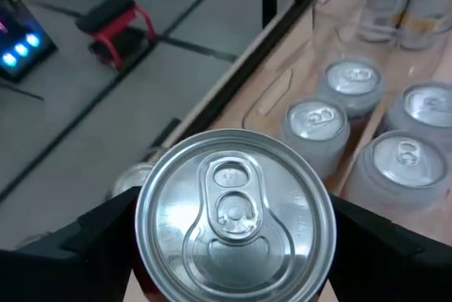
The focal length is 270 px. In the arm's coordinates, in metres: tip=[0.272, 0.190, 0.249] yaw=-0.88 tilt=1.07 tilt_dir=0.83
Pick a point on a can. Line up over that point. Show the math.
Can: at (237, 233)
Going straight down, the gripper lands at: (226, 201)
Offset right in the image ≈ 0.006 m
Offset up in the image ≈ -0.023 m
Image right, in the arm's axes = (cos(yaw), sin(yaw)) = (cos(-0.88), sin(-0.88)) = (0.637, -0.771)
Image up, in the arm's axes = (-sin(yaw), cos(yaw)) = (0.771, 0.637)
Move = offset right × image right + offset up × image up = 0.006 × (0.637, -0.771) + (-0.023) × (0.771, 0.637) = (-0.014, -0.019) m
Goal = tip + move = (0.272, 0.190) + (-0.014, -0.019) = (0.258, 0.171) m
Distance to move = √((-0.014)² + (-0.019)²) = 0.024 m
Already lined up (within 0.02 m)? 0.024 ≥ 0.02, so no
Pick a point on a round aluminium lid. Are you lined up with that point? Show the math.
Round aluminium lid: at (434, 101)
Going straight down, the gripper lands at: (226, 201)
Offset right in the image ≈ 0.179 m
Offset up in the image ≈ 0.135 m
Image right, in the arm's axes = (cos(yaw), sin(yaw)) = (cos(-0.88), sin(-0.88)) = (0.637, -0.771)
Image up, in the arm's axes = (-sin(yaw), cos(yaw)) = (0.771, 0.637)
Move = offset right × image right + offset up × image up = 0.179 × (0.637, -0.771) + 0.135 × (0.771, 0.637) = (0.218, -0.052) m
Goal = tip + move = (0.272, 0.190) + (0.218, -0.052) = (0.490, 0.138) m
Distance to move = √(0.218² + (-0.052)²) = 0.224 m
Lined up (within 0.02 m)? 0.224 ≥ 0.02, so no
